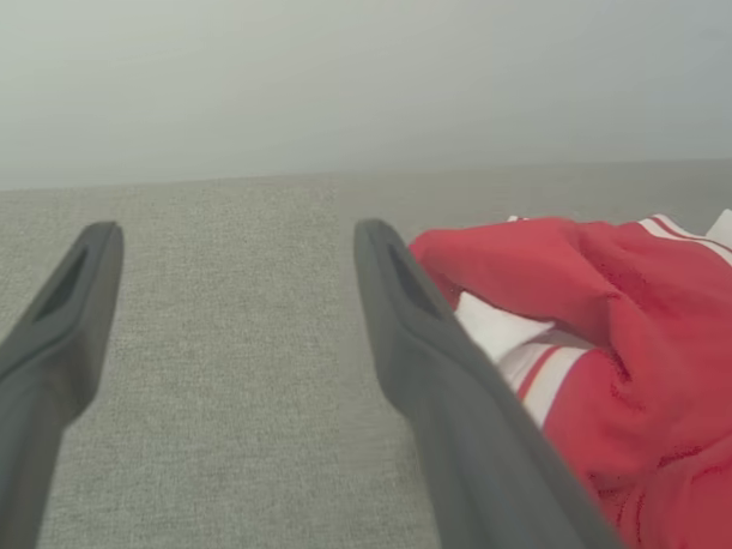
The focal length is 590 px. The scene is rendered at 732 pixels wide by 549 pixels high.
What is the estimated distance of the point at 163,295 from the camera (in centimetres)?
32.1

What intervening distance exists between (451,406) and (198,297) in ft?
0.88

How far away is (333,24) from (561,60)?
265 millimetres

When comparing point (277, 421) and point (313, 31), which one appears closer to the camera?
point (277, 421)

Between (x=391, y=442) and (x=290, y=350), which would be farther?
(x=290, y=350)

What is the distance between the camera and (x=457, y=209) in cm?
42.9

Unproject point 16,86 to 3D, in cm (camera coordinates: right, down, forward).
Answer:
(-35.9, -19.1, 53.3)

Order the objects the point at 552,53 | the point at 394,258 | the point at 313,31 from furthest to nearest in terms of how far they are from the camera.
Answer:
the point at 552,53 > the point at 313,31 > the point at 394,258

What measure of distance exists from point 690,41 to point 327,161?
435 mm

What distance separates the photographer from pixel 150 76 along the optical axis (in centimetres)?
56.3

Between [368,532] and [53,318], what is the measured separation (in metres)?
0.18

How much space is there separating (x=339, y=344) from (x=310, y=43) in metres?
0.40

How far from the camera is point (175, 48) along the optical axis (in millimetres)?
553

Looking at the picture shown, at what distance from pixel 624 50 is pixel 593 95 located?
2.24 inches

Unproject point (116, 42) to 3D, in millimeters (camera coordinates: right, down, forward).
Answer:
(-249, -232, 535)

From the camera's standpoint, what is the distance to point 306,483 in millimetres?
242

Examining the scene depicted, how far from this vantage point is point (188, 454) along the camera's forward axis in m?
0.24

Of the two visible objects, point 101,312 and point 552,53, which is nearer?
point 101,312

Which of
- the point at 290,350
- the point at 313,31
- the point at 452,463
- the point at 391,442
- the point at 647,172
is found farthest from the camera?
the point at 313,31

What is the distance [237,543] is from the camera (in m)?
0.22

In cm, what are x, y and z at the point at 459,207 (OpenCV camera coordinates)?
(6.4, -4.8, 43.2)

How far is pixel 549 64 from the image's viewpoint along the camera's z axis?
0.67m

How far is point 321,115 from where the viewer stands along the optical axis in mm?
637
